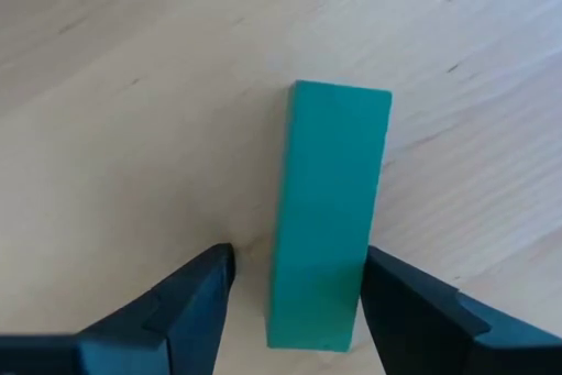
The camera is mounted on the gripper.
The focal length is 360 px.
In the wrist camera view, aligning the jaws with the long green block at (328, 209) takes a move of 0.006 m to the right and 0.021 m up.
